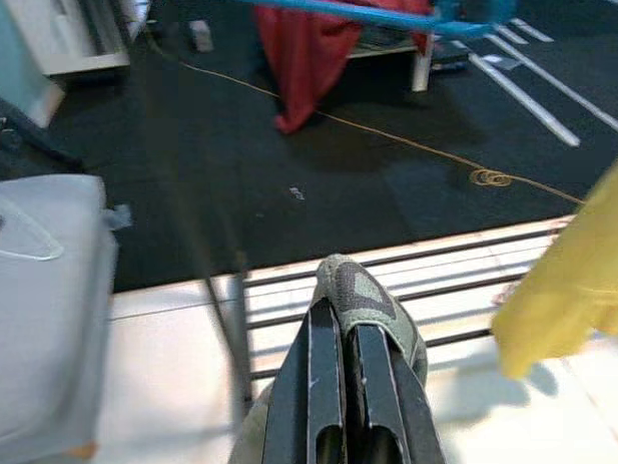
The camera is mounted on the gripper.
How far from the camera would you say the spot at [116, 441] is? Somewhere near 805 millimeters.
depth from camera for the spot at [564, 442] The depth is 776 millimeters.
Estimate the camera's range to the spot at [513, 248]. Maybe 1098 millimeters.
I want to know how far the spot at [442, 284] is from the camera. Approximately 1027 millimeters.
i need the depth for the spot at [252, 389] Estimated at 741 millimeters.
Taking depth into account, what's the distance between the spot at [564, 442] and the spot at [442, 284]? They're about 399 millimeters apart.
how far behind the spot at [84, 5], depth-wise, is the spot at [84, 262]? I'd say 470 millimeters.
